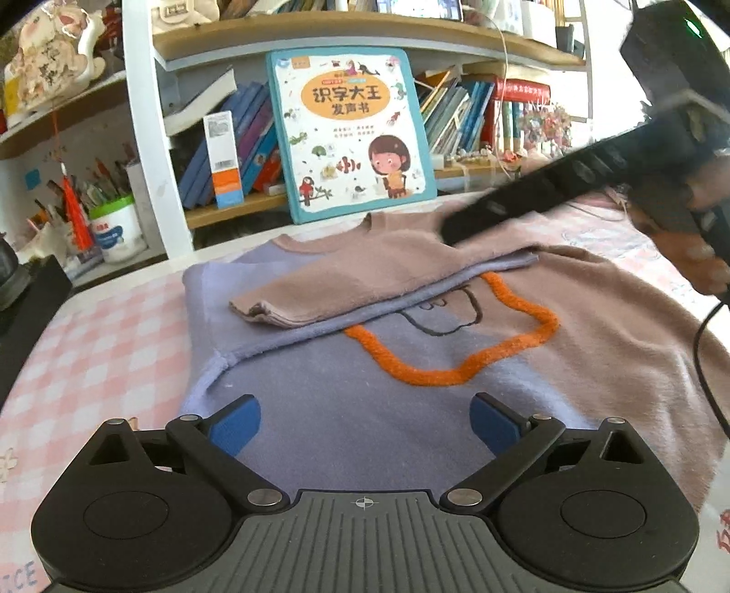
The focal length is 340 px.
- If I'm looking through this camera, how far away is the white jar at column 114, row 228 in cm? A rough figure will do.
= 41
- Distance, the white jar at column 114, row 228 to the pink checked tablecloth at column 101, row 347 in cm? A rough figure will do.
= 27
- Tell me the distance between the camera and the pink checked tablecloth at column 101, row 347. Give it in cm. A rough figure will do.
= 26
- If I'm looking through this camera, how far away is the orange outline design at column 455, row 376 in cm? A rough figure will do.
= 19
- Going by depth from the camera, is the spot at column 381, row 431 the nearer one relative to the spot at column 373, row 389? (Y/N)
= Y
